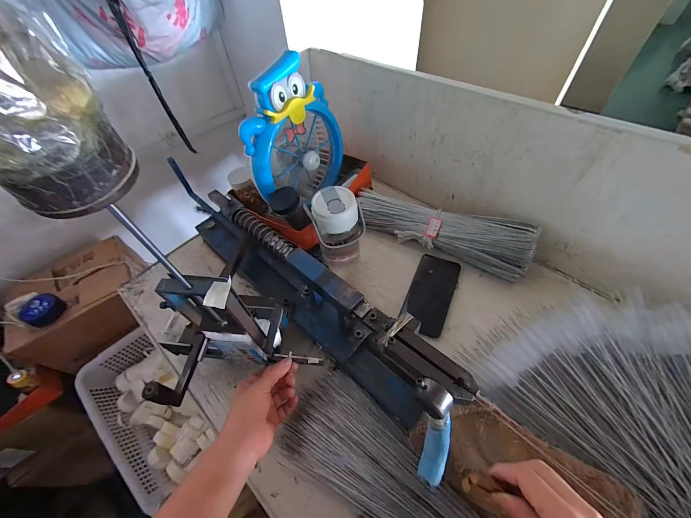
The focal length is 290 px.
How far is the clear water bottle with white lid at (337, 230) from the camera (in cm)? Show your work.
Edges: (328, 186), (349, 262)
Actual size parallel to the image plane ~ 15.5 cm
Size in pixels = sqrt((349 - 328)**2 + (262 - 186)**2) = 79 px
Depth = focal length * actual size / size in pixels = 290 * 15.5 / 79 = 56.9 cm
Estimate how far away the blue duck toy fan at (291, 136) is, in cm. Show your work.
Edges: (267, 68), (309, 202)
Actual size parallel to the image plane ~ 29.0 cm
Size in pixels = sqrt((309 - 267)**2 + (202 - 68)**2) = 140 px
Depth = focal length * actual size / size in pixels = 290 * 29.0 / 140 = 60.1 cm
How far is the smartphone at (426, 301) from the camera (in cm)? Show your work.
Edges: (444, 259), (420, 334)
Actual size parallel to the image plane ~ 15.0 cm
Size in pixels = sqrt((444 - 420)**2 + (334 - 259)**2) = 79 px
Depth = focal length * actual size / size in pixels = 290 * 15.0 / 79 = 55.1 cm
